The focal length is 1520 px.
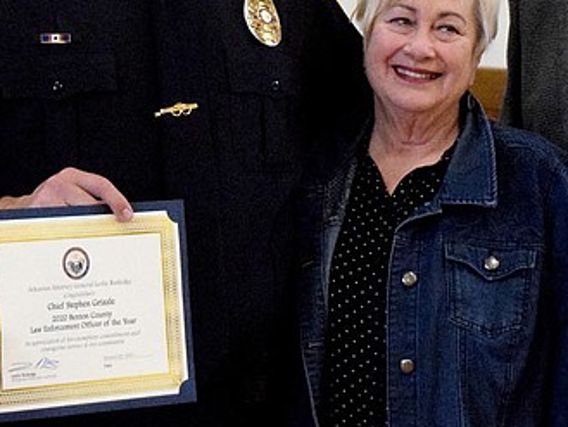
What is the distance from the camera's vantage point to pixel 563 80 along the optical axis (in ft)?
8.14

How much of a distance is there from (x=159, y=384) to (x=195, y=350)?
0.16 metres

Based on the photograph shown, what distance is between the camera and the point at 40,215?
2.02 m

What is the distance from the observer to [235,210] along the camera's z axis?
2248 millimetres

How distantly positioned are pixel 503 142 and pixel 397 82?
7.5 inches

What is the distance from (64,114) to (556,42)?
842 mm

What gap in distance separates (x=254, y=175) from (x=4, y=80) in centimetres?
40

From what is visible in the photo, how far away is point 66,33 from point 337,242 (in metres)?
0.51

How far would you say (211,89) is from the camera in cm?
230

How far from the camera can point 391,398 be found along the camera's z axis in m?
2.15

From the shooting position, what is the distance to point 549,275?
2.21 m

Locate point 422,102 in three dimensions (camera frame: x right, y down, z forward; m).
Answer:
(0.20, -0.16, 2.19)

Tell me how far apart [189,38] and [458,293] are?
1.83 feet

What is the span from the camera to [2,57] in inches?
88.4

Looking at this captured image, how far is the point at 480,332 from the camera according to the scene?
2.16 metres

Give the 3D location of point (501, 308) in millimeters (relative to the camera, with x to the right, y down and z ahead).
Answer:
(307, 134, 2169)

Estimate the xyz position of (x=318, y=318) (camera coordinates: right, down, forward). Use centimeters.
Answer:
(5, 15, 219)

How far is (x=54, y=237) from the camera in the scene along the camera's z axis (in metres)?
2.03
